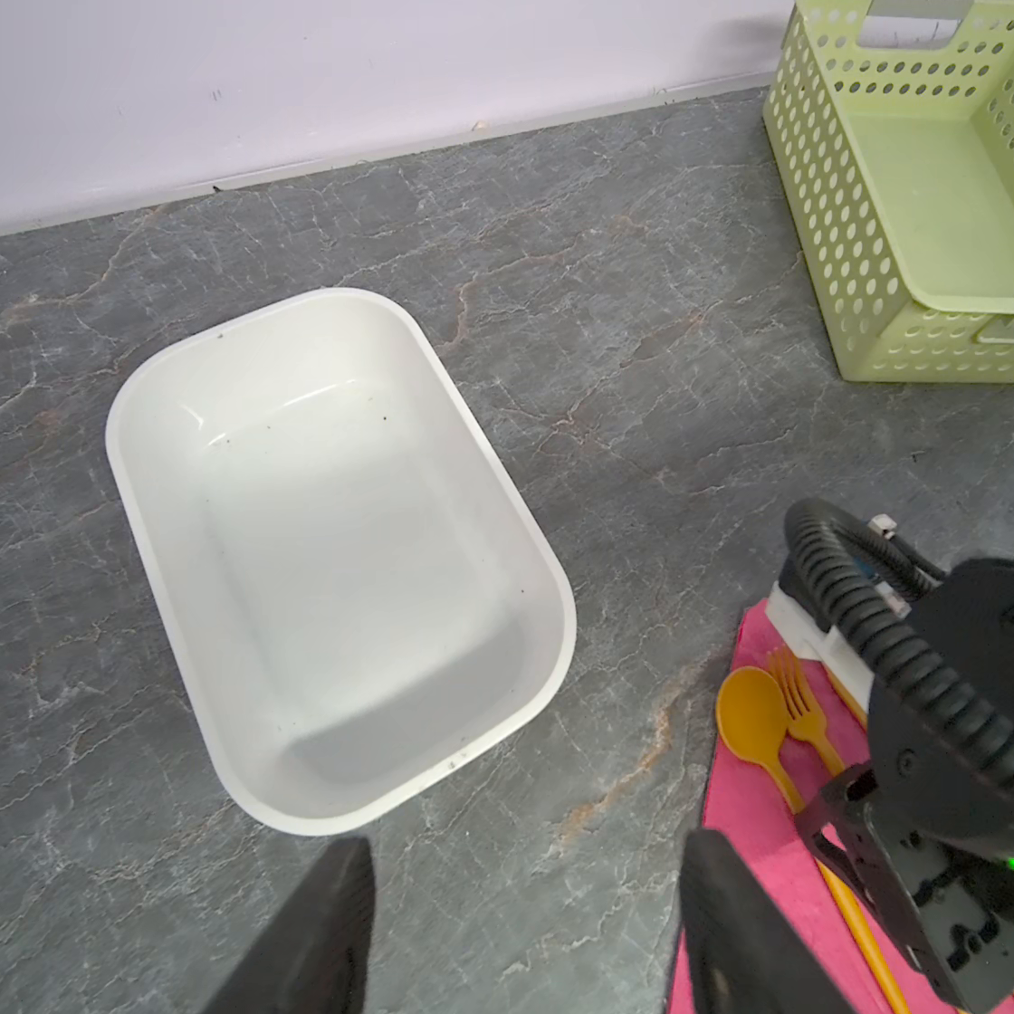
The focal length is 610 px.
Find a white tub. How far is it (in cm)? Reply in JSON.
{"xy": [331, 554], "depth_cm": 34.3}
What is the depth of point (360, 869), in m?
0.092
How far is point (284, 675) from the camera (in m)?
0.316
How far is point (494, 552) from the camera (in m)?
0.340
